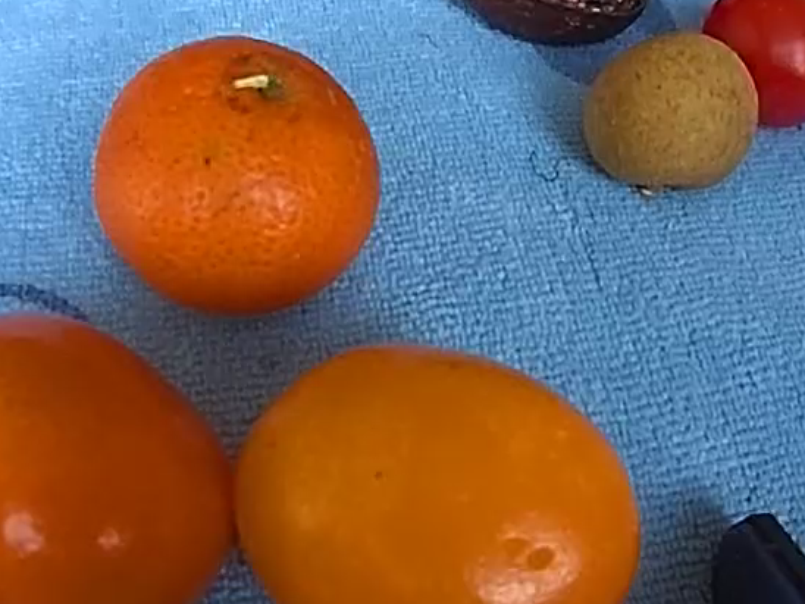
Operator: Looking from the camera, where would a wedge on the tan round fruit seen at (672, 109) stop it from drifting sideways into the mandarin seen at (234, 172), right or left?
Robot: left
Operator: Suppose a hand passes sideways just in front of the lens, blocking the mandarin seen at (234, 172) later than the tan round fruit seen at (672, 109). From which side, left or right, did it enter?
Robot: right
